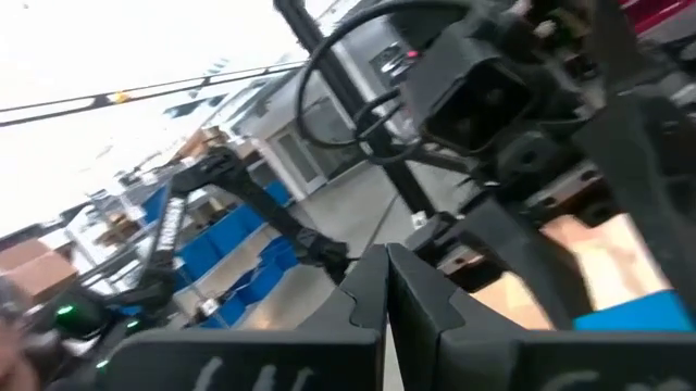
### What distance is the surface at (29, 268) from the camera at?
~79.6 inches

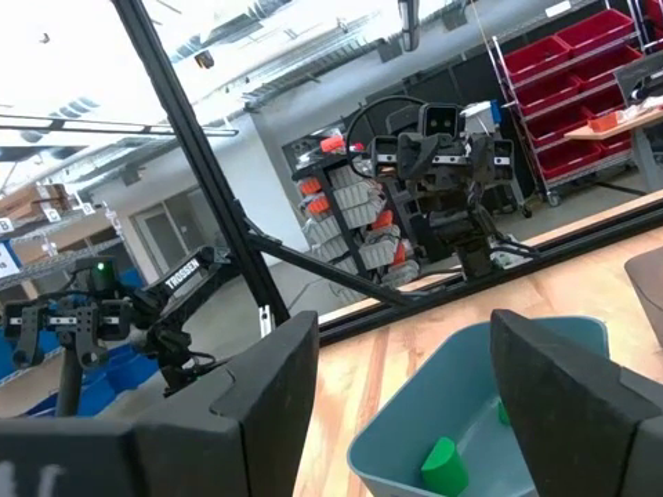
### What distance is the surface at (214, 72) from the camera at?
~178.6 inches

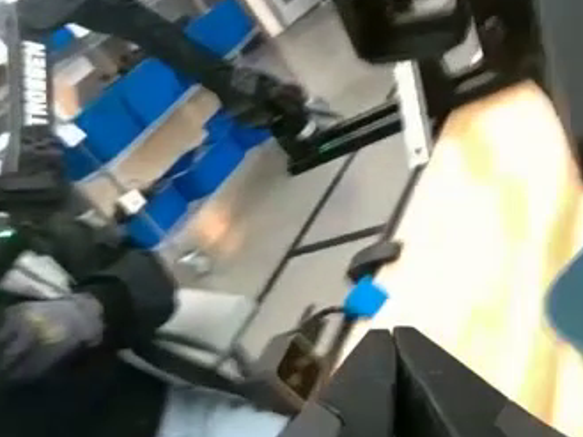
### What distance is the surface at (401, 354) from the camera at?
~3.5 inches

